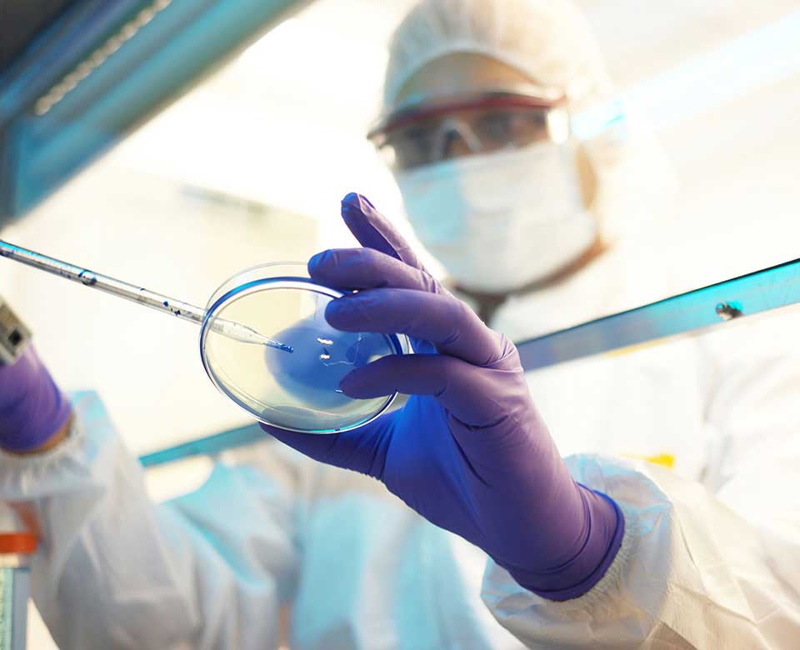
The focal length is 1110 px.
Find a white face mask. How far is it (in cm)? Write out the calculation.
Position in the image: (501, 214)
Opposite edges: (406, 211), (594, 219)
Apparent size = √((594 − 406)² + (219 − 211)²) = 188 px
True size ≈ 13.3 cm
Distance = focal length × true size / apparent size = 1110 × 13.3 / 188 = 78.5 cm
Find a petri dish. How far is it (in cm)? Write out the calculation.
Position in the image: (297, 369)
Opposite edges: (213, 294), (377, 416)
Apparent size = √((377 − 213)² + (416 − 294)²) = 204 px
True size ≈ 9.0 cm
Distance = focal length × true size / apparent size = 1110 × 9.0 / 204 = 49.0 cm
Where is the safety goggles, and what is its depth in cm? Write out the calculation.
Position in the image: (469, 127)
Opposite edges: (371, 140), (567, 113)
Apparent size = √((567 − 371)² + (140 − 113)²) = 198 px
True size ≈ 13.8 cm
Distance = focal length × true size / apparent size = 1110 × 13.8 / 198 = 77.4 cm
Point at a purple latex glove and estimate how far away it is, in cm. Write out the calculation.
Position in the image: (457, 421)
Opposite edges: (343, 201), (580, 594)
Apparent size = √((580 − 343)² + (594 − 201)²) = 459 px
True size ≈ 21.3 cm
Distance = focal length × true size / apparent size = 1110 × 21.3 / 459 = 51.5 cm
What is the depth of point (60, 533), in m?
0.71
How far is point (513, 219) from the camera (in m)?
0.78
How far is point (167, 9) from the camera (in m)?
0.79
